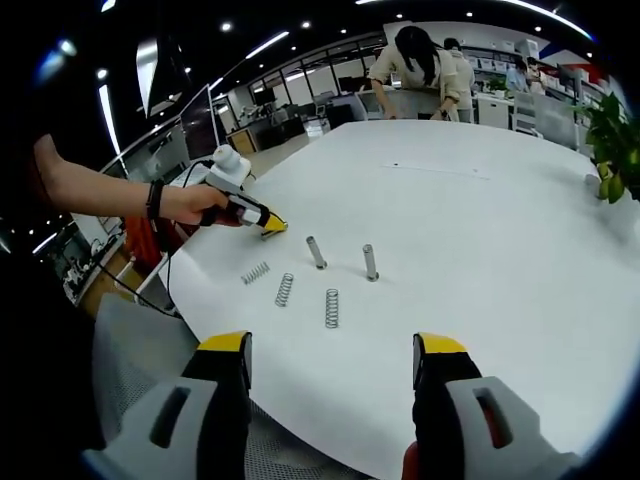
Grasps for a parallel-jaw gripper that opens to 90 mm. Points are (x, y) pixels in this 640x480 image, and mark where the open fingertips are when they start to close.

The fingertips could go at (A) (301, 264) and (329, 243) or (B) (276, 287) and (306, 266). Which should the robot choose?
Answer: A

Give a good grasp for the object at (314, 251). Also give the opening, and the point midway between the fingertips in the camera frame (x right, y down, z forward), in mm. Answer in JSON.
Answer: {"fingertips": [[300, 260], [332, 247]], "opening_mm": 51, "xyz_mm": [-17, 14, 308]}

